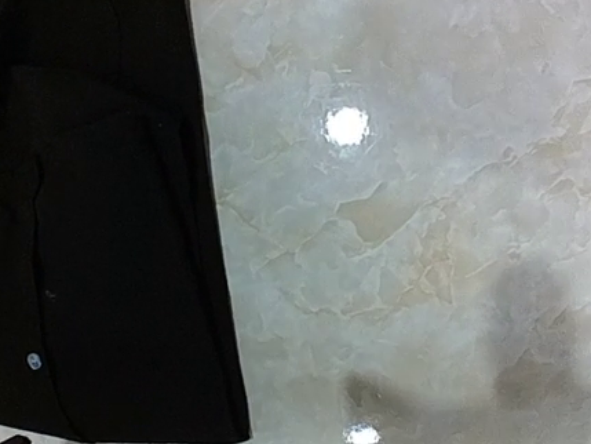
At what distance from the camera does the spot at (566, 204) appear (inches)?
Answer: 8.8
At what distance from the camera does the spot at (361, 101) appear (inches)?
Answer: 9.9
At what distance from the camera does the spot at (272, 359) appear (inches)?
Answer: 10.7
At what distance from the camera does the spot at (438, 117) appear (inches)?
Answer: 9.5
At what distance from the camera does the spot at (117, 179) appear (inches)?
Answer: 10.7
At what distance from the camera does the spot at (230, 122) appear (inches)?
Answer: 10.7
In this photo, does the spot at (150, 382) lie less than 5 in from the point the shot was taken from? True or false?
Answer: false
